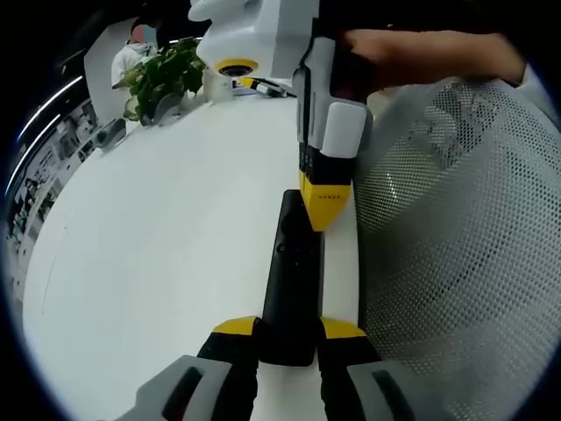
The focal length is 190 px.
<question>Is pixel <252, 334> or pixel <349, 220> the nearer one?</question>
<answer>Pixel <252, 334>.</answer>
<question>Is pixel <288, 155> or pixel <309, 176> the nearer one?</question>
<answer>Pixel <309, 176>.</answer>
<question>Is pixel <257, 106> or pixel <321, 309> the nearer one?</question>
<answer>Pixel <321, 309>.</answer>
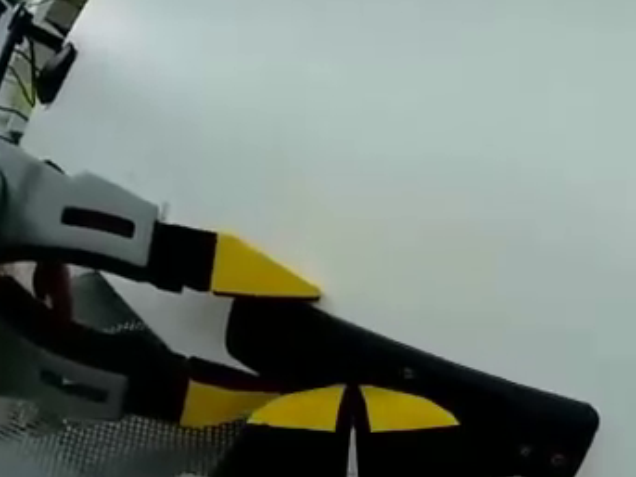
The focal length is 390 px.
<question>Is pixel <501, 88> or pixel <381, 84> the nearer one?</question>
<answer>Pixel <501, 88>.</answer>
<question>Is pixel <408, 138> or pixel <164, 80> the nearer one?</question>
<answer>Pixel <408, 138>.</answer>
<question>Is pixel <635, 257> or pixel <520, 51> the nearer one?</question>
<answer>Pixel <635, 257>.</answer>
